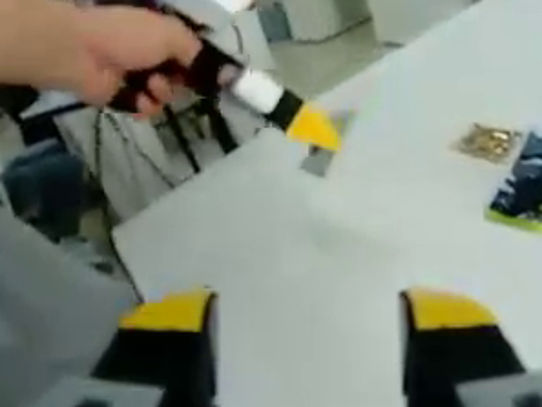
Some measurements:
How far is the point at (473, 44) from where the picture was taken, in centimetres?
60.1
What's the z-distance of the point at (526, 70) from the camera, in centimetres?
46.0
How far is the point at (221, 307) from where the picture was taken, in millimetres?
327
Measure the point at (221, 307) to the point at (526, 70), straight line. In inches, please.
20.9
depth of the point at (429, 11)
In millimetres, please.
2361
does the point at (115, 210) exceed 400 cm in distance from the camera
nope
